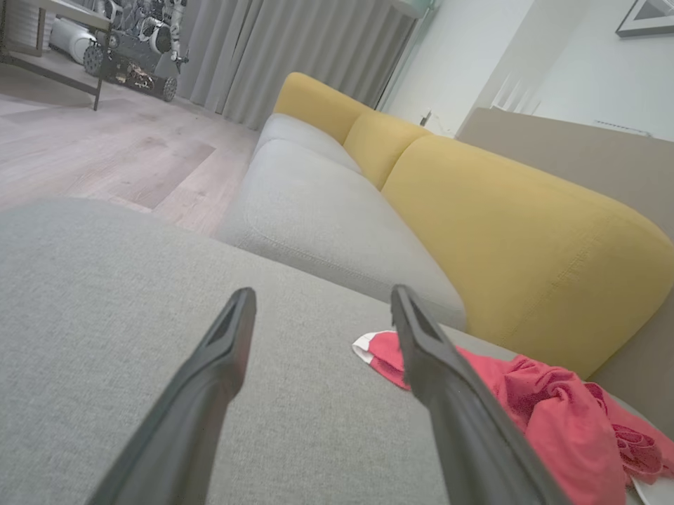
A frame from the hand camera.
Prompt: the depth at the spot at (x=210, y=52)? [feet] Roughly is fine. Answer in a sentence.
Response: The camera's distance to the spot at (x=210, y=52) comes out to 11ft.

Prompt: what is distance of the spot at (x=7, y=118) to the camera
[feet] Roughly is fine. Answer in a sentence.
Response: Along the camera's viewing axis, the spot at (x=7, y=118) is 4ft out.

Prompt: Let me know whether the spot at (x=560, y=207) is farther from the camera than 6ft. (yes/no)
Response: No.

